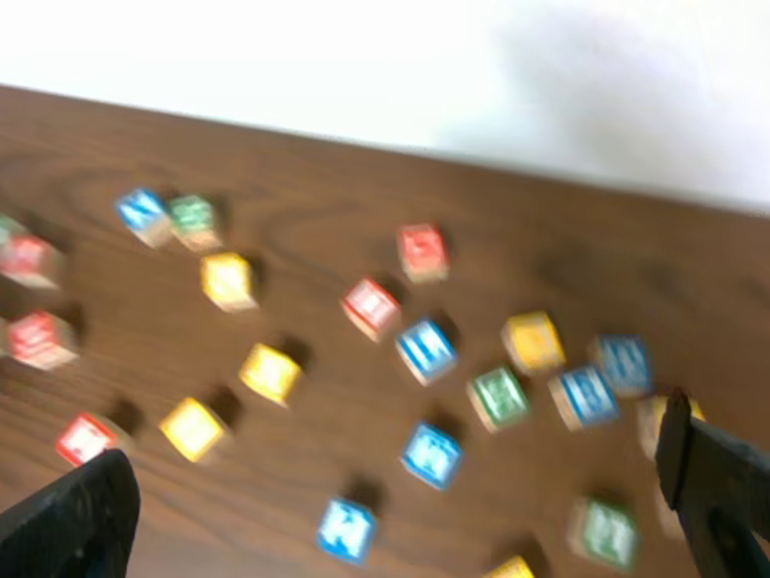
<question>I want to touch the block seen at (x=347, y=529). How should I move, in my own frame? (Unit: cm) Tell me briefly.</question>
<answer>Go 2.4 centimetres to the left, 21.3 centimetres down and 17.1 centimetres forward.</answer>
<question>On which side, left or right, of the fingers is the yellow cube seen at (x=268, y=374)? Tell me briefly.</question>
<answer>Hmm, left.</answer>
<question>How far ahead of your fingertips is the yellow cube seen at (x=268, y=374), counting only the way the gripper faces? (Unit: cm) Tell me briefly.</question>
<answer>24.3 centimetres ahead.</answer>
